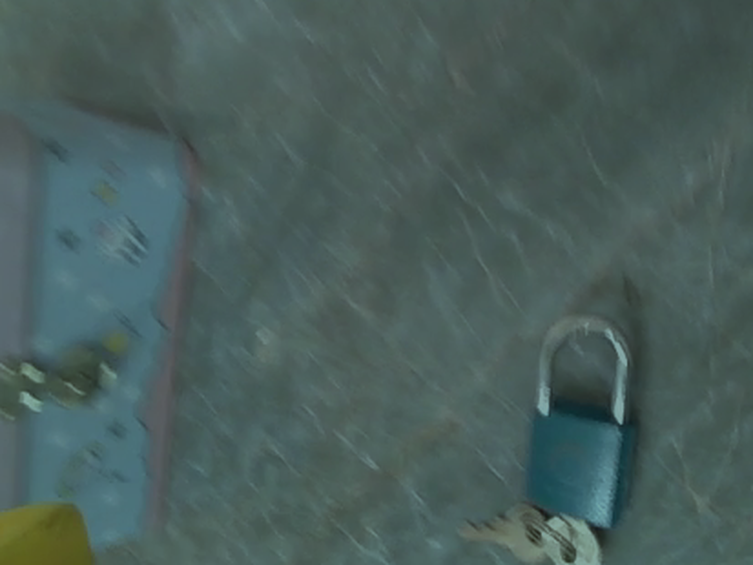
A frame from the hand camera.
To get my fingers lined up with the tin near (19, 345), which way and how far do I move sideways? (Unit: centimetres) Left 14.1 centimetres.
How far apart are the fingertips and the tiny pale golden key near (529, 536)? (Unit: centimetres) 10.0 centimetres.
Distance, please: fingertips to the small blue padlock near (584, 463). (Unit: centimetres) 7.9 centimetres.
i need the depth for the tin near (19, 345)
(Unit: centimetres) 23.3 centimetres.
